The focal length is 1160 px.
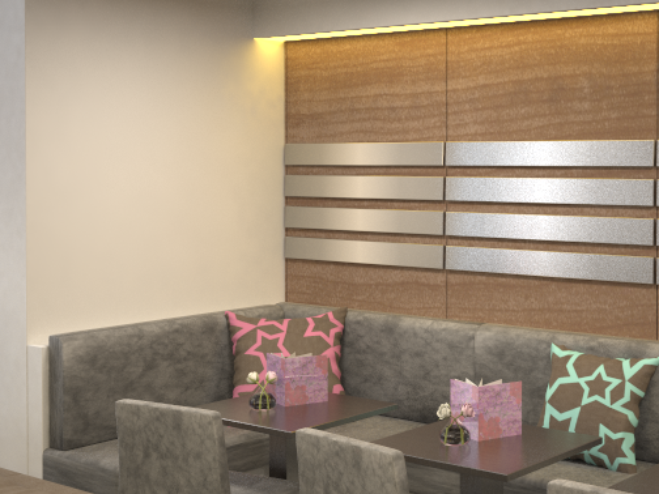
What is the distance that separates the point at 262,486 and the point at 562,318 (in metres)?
1.29

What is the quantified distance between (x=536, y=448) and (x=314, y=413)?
2.64 feet

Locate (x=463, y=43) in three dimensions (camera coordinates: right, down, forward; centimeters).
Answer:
(52, -79, 442)

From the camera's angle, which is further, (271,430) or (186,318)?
(186,318)

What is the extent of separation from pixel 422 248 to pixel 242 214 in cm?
82

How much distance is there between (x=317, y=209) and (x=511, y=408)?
179 cm

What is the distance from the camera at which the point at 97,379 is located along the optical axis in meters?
4.21

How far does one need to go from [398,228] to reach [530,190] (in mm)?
648

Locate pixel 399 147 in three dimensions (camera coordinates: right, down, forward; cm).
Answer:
(28, -40, 464)

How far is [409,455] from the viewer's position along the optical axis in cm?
320

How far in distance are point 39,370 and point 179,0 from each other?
5.03 feet

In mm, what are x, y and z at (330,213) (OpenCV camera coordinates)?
(5, -142, 4912)

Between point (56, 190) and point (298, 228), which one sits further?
point (298, 228)

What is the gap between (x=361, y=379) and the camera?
4.63 metres

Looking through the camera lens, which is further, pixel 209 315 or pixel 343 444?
pixel 209 315

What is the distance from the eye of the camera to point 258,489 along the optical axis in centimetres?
360

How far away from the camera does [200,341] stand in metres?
4.55

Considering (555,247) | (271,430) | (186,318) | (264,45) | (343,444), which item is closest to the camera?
(343,444)

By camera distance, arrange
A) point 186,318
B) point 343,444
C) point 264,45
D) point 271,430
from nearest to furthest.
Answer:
point 343,444, point 271,430, point 186,318, point 264,45

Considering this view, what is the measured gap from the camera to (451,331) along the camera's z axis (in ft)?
14.2

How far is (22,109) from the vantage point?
4141mm

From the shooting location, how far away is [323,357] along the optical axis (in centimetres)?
391

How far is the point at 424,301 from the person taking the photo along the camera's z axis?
462 centimetres
